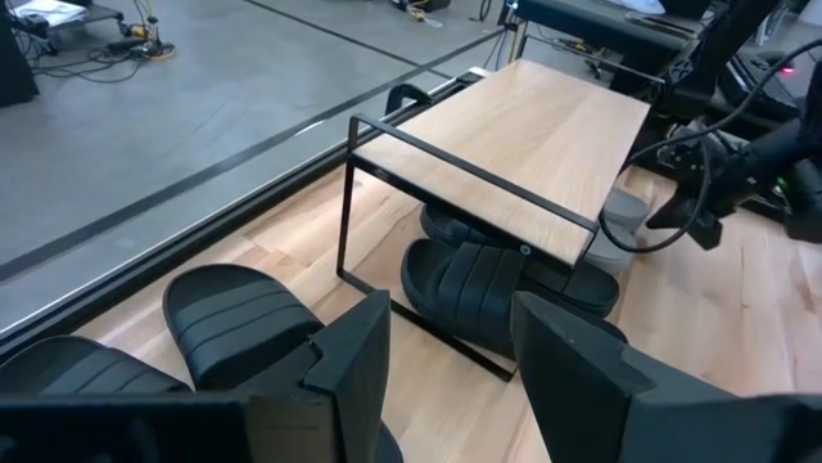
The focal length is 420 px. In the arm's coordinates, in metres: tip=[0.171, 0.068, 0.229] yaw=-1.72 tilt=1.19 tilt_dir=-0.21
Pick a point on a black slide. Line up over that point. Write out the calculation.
Black slide: at (464, 281)
Where the gripper would land: below the image
Offset right in the image ~ 0.067 m
Offset up in the image ~ 0.200 m
Image right, in the arm's axes = (cos(yaw), sin(yaw)) = (cos(-1.72), sin(-1.72)) = (-0.149, -0.989)
Image up, in the arm's axes = (-sin(yaw), cos(yaw)) = (0.989, -0.149)
Move = offset right * image right + offset up * image up = 0.067 * (-0.149, -0.989) + 0.200 * (0.989, -0.149) = (0.188, -0.096) m
Target = tip + move = (0.171, 0.068) + (0.188, -0.096) = (0.359, -0.028) m
Distance to move = sqrt(0.188**2 + (-0.096)**2) = 0.211 m
Already lined up (within 0.02 m)? 0.211 >= 0.02, so no
